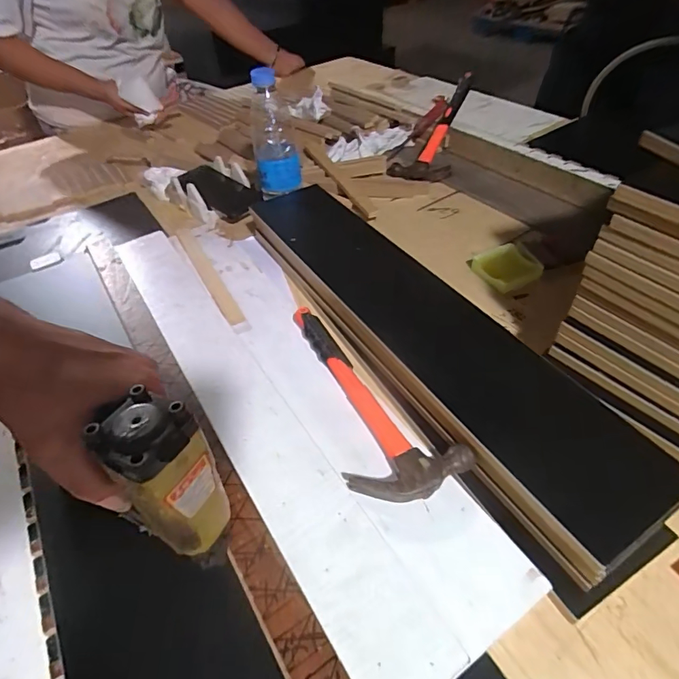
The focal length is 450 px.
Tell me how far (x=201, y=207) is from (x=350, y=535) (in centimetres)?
56.5

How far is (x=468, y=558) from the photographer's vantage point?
34.3cm

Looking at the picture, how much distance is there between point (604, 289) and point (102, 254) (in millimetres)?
588

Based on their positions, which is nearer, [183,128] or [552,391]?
[552,391]

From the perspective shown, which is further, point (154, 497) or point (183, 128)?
point (183, 128)

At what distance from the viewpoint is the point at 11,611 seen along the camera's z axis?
1.095ft

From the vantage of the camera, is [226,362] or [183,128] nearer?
[226,362]

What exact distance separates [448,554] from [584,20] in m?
1.117

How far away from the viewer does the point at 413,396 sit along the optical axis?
43.8 cm

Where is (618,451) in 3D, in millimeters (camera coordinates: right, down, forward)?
(350, 140, 567)

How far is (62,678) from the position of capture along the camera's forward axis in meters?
0.291

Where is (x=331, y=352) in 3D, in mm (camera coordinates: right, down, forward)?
(-8, 13, 476)

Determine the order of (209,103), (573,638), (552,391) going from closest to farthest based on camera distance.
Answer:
(573,638), (552,391), (209,103)

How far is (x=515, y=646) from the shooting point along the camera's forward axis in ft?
1.045

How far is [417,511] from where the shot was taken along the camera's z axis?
0.371 m

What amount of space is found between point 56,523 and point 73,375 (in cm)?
21.0

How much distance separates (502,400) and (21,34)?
1108mm

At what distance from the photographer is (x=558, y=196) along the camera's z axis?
0.707 metres

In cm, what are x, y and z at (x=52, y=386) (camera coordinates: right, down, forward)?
(-14.3, 2.4, 22.5)

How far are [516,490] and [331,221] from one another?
1.254ft

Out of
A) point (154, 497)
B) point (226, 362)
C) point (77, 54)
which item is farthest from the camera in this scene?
point (77, 54)

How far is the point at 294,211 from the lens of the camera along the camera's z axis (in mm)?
624

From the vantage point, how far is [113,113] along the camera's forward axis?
1.022 m
